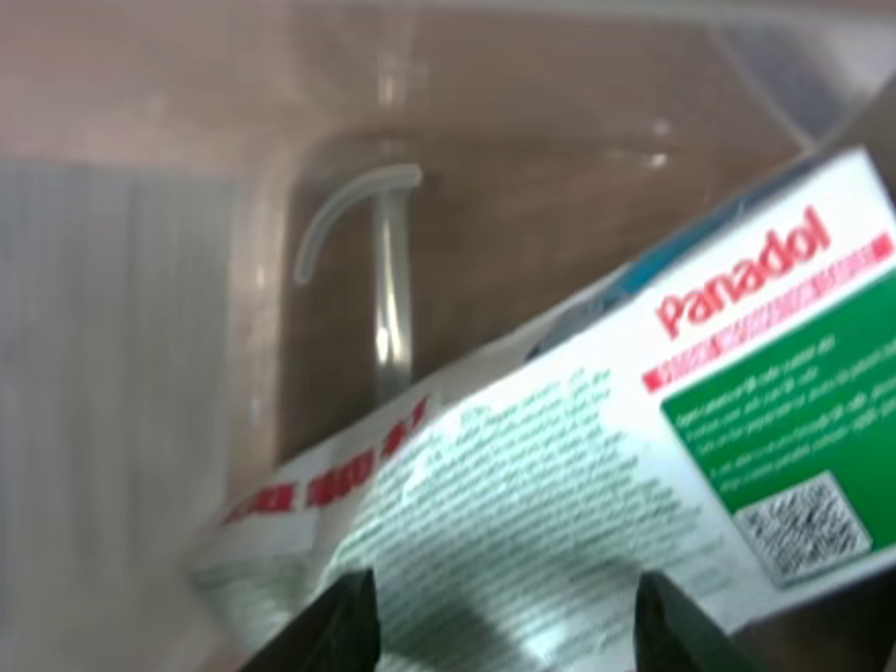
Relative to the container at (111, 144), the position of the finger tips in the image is lower.
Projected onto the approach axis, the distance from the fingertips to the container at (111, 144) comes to 0.067 meters.
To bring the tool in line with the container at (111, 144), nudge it left.
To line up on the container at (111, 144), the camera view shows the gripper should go up.
